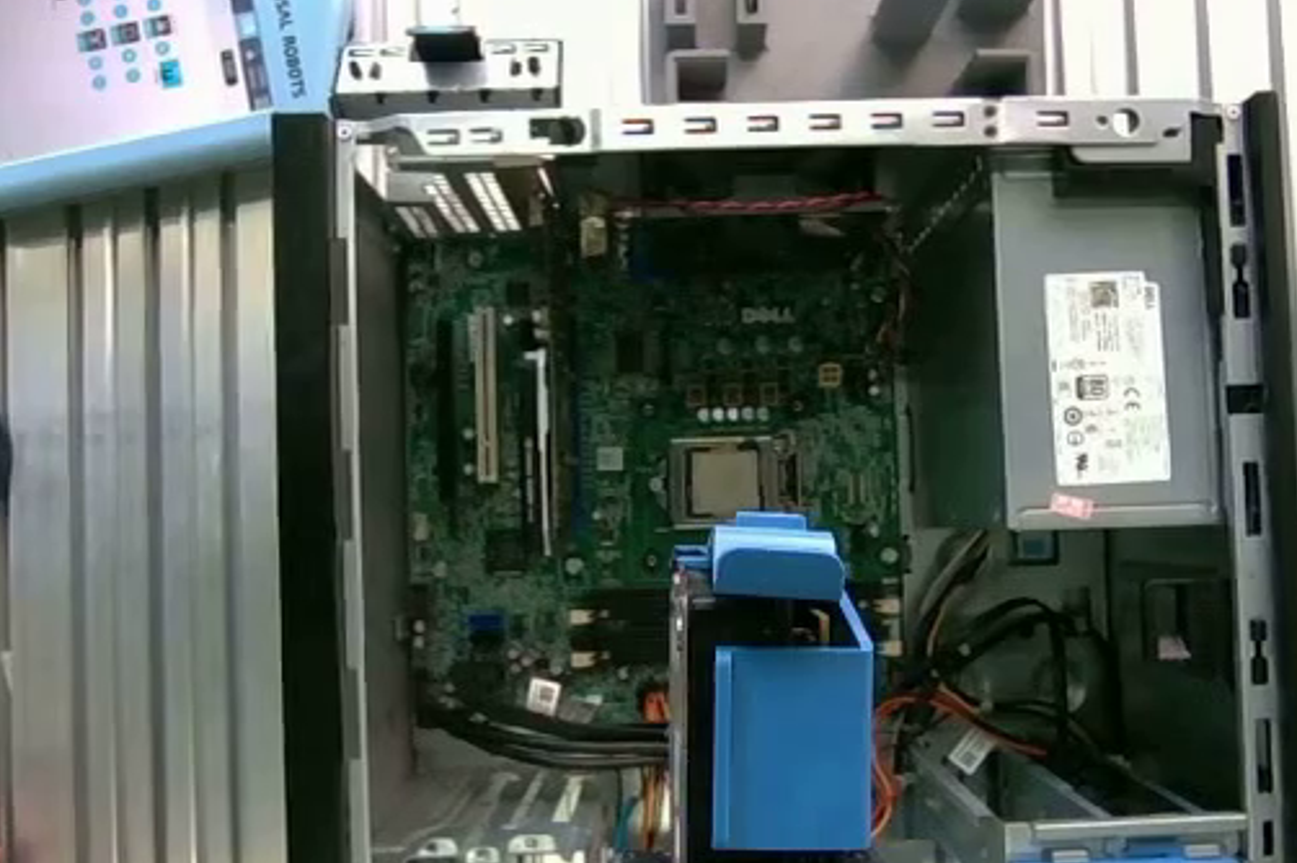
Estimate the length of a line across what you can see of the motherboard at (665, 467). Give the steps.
True size ≈ 24.2 cm
Edge pixels: (410, 471), (895, 464)
Apparent size = √((895 − 410)² + (471 − 464)²) = 485 px
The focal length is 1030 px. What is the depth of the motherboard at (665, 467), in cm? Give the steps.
Distance from the camera = focal length × true size ÷ apparent size = 1030 × 24.2 ÷ 485 = 51.4 cm
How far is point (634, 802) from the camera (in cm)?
45.3
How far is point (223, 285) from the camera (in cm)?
52.5
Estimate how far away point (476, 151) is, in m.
0.36
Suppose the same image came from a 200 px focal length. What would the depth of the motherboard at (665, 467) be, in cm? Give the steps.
Distance from the camera = focal length × true size ÷ apparent size = 200 × 24.2 ÷ 485 = 10.0 cm
